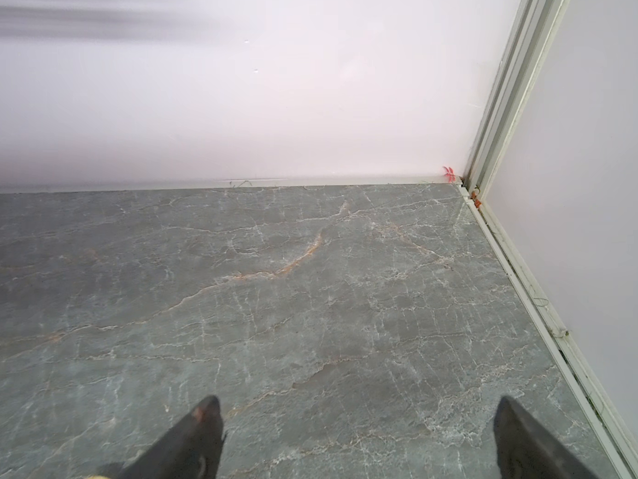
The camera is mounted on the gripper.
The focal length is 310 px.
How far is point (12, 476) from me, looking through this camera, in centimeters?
24.1 cm from the camera.

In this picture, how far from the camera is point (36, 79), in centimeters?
Point (36, 79) sits about 38.8 cm away.

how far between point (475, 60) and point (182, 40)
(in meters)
Looks like 0.341 m.

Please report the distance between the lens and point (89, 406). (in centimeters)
Estimated at 26.9 cm.

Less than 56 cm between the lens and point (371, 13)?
yes

